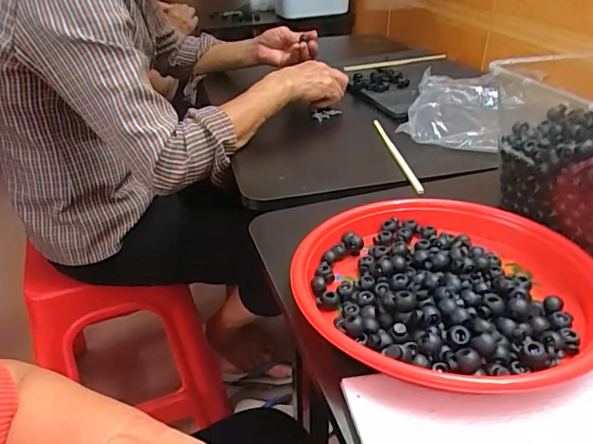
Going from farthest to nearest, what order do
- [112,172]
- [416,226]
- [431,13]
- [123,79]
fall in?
[431,13], [112,172], [123,79], [416,226]

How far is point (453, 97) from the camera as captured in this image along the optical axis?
78.2 centimetres

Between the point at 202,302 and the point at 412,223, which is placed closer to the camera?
the point at 412,223

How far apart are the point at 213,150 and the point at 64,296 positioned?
459 mm

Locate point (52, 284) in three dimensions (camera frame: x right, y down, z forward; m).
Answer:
(-0.447, 0.114, 0.869)

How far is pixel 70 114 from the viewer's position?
0.721 m

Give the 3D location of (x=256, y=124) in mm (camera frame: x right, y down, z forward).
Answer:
(-58, -140, 705)

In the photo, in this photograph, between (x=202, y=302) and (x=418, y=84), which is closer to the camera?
(x=418, y=84)

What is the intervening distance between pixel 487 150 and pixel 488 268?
0.281 metres

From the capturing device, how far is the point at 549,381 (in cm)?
30.4

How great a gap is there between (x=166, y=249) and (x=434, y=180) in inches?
20.73

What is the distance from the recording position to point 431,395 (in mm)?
331

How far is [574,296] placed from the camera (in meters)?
0.402

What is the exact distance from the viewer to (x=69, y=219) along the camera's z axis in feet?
2.584

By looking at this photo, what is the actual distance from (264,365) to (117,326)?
55.7cm

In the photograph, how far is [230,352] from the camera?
1.176 metres

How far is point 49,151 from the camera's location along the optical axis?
2.403 feet

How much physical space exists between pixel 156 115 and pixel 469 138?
41.8cm

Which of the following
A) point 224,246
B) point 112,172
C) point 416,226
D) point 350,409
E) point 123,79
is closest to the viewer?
point 350,409

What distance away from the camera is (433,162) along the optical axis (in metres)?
0.639

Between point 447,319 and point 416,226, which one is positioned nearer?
point 447,319

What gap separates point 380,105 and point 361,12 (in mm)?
880

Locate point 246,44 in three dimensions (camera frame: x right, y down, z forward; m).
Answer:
(-0.099, -0.348, 0.952)
